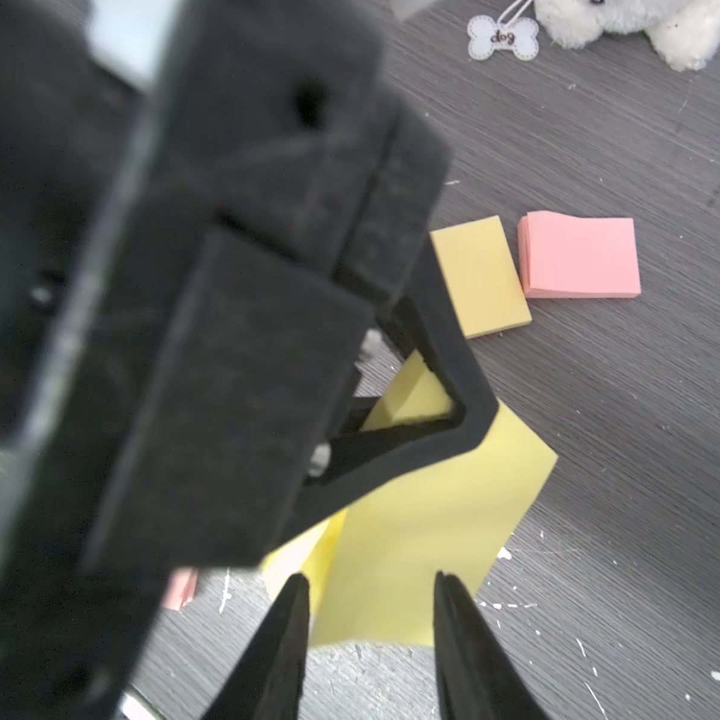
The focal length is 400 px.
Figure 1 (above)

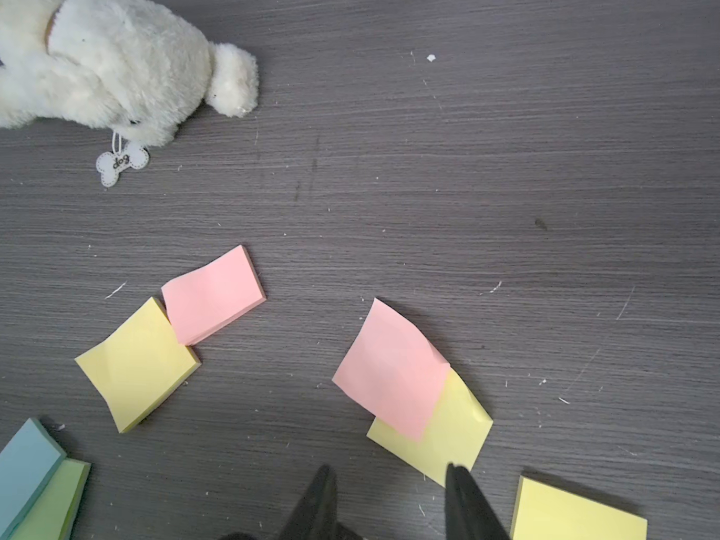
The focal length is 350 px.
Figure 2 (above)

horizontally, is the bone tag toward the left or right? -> left
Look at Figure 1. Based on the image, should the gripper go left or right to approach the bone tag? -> right
